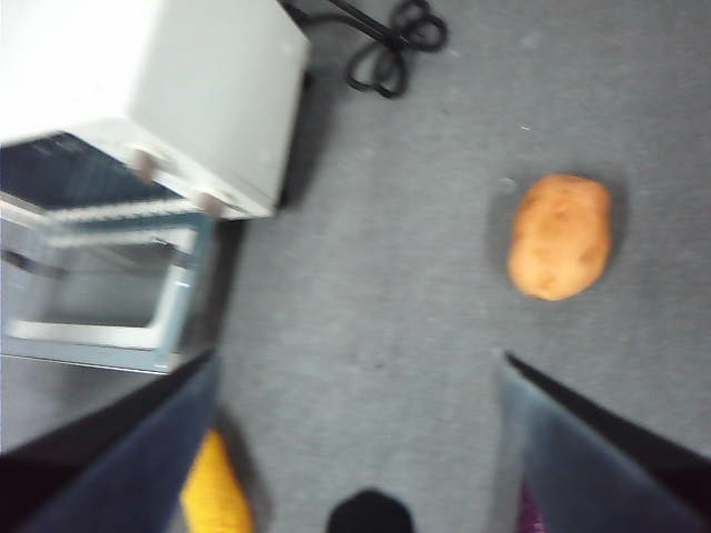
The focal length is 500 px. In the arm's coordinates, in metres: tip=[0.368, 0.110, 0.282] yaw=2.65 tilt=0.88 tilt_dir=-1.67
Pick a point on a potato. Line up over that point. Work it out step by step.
Potato: at (561, 235)
Going straight down, the gripper lands at: (518, 443)
Offset right in the image ~ 0.052 m
Offset up in the image ~ 0.124 m
Image right, in the arm's axes = (cos(yaw), sin(yaw)) = (cos(2.65), sin(2.65)) = (-0.882, 0.472)
Image up, in the arm's axes = (-sin(yaw), cos(yaw)) = (-0.472, -0.882)
Move = offset right * image right + offset up * image up = 0.052 * (-0.882, 0.472) + 0.124 * (-0.472, -0.882) = (-0.104, -0.085) m
New position = tip + move = (0.368, 0.110) + (-0.104, -0.085) = (0.264, 0.025) m
Distance to move = sqrt((-0.104)**2 + (-0.085)**2) = 0.134 m
Lined up already (within 0.02 m)? 0.134 >= 0.02, so no
